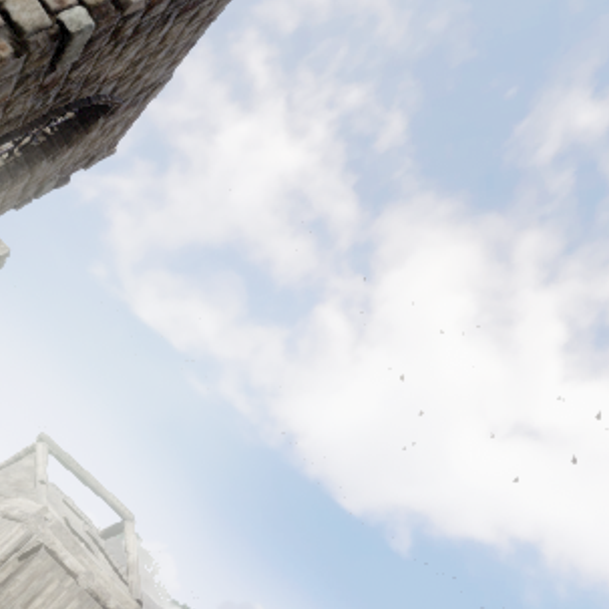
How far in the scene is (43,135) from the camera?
9866 mm

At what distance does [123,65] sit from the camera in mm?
8656

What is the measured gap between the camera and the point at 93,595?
62.0 ft

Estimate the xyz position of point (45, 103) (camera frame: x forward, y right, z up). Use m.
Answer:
(7.87, -3.11, 2.32)

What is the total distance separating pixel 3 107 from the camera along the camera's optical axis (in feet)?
23.1

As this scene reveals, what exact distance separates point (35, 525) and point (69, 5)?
15964 mm

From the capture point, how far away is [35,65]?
666cm

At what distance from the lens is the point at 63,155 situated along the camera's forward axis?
1073 cm

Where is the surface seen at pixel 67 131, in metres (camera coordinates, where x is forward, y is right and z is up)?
(10.03, -3.65, 2.54)

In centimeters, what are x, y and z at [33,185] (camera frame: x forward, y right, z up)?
(1118, -471, 195)

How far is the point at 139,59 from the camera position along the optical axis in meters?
8.90

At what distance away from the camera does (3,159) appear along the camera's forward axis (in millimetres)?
9561

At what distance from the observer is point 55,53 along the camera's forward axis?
22.1 feet
